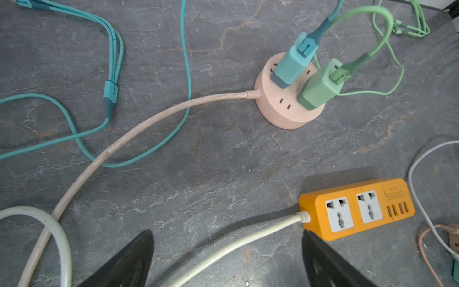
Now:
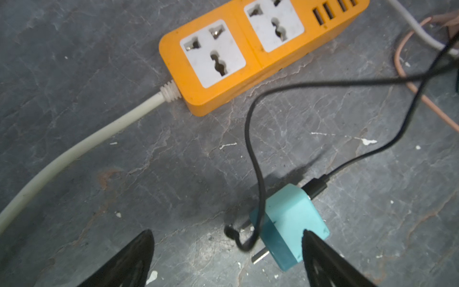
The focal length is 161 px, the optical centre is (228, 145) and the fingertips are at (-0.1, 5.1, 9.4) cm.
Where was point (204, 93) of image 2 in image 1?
[331, 235]
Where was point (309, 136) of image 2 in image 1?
[366, 272]
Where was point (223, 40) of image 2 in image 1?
[344, 208]
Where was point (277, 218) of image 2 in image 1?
out of view
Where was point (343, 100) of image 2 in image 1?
[387, 255]
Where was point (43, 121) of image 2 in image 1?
[226, 202]
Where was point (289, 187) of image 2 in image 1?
out of view
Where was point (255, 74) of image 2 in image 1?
[356, 233]
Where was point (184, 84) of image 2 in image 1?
[322, 226]
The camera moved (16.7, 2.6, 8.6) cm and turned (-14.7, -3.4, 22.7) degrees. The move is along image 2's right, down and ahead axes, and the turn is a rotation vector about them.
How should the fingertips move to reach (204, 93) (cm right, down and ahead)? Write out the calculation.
In image 1: (331, 235)
Lens distortion: small
With the camera's turn undone = (331, 235) rotated by (14.7, 3.4, -22.7) degrees = (355, 145)
Shift in x = 355 - 204 = 151 px
Pixels from centre = 355 - 228 = 127 px
Depth = (focal length · move right - pixels from centre · move ahead) / shift = (161 · 16.7 - 127 · 8.6) / 151 = (2688.7 - 1092.2) / 151 = 1596.5 / 151 = 10.6 cm
Right of the camera ≈ -1.6 cm
Down from the camera ≈ -3.2 cm
Offset = (right, down, depth) - fingertips = (-1.6, -3.2, 10.6) - (-0.1, 5.1, 9.4) = (-1.5, -8.3, 1.2) cm
Is that point where the fingertips would close? no
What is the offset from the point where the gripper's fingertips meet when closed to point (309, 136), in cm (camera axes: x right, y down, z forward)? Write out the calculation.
In image 1: (366, 272)
Lens distortion: small
With the camera's turn undone = (366, 272) rotated by (14.7, 3.4, -22.7) degrees = (396, 164)
Shift in x = 396 - 309 = 87 px
Pixels from centre = 396 - 228 = 168 px
Depth = (focal length · move right - pixels from centre · move ahead) / shift = (161 · 16.7 - 168 · 8.6) / 87 = (2688.7 - 1444.8) / 87 = 1243.9 / 87 = 14.3 cm
Right of the camera ≈ 7.3 cm
Down from the camera ≈ -0.8 cm
Offset = (right, down, depth) - fingertips = (7.3, -0.8, 14.3) - (-0.1, 5.1, 9.4) = (7.4, -5.9, 4.9) cm
Is that point where the fingertips would close? no
